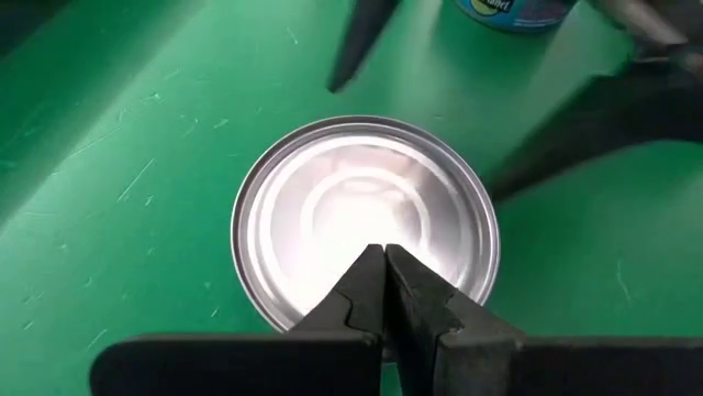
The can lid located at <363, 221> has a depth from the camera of 12 centimetres.
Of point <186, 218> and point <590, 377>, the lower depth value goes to point <590, 377>.
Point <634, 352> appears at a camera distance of 3 centimetres.
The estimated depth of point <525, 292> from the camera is 12 centimetres.
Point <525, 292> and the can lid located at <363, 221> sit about 6 centimetres from each other.
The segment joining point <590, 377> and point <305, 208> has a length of 10 centimetres.
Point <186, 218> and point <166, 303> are 3 centimetres apart.
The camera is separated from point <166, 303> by 11 centimetres.
